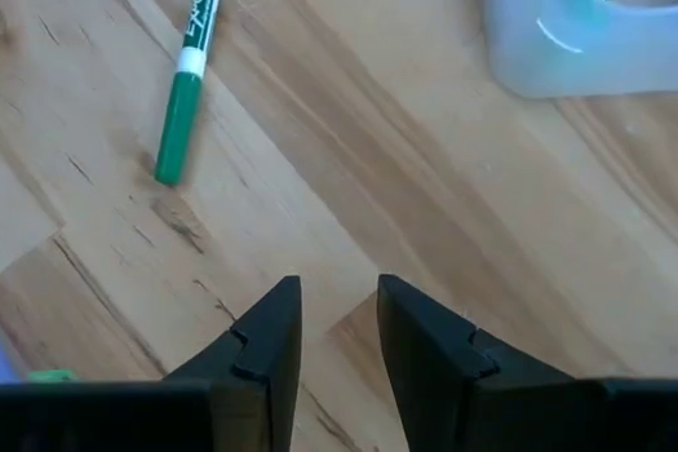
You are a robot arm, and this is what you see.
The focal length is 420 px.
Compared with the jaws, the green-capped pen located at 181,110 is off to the left.
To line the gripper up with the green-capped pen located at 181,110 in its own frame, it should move 6.0 centimeters to the left and 3.8 centimeters up.
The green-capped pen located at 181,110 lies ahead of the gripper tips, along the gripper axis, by 7.9 centimeters.
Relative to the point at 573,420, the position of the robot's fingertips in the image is higher.
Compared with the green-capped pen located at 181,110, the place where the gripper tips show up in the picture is lower.
